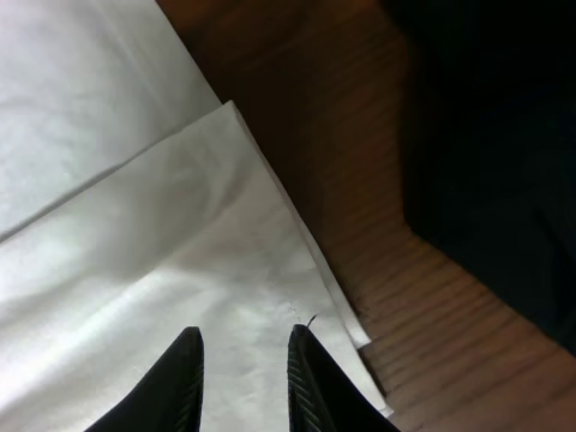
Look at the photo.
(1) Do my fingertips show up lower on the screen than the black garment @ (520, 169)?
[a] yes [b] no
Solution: [a]
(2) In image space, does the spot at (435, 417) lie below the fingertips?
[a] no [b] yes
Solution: [b]
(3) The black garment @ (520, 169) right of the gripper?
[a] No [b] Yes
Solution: [b]
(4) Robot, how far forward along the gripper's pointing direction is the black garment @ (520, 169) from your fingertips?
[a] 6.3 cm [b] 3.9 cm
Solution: [b]
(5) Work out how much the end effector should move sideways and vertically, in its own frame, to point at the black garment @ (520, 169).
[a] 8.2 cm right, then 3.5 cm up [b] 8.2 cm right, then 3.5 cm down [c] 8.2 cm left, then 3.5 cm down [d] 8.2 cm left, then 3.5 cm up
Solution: [a]
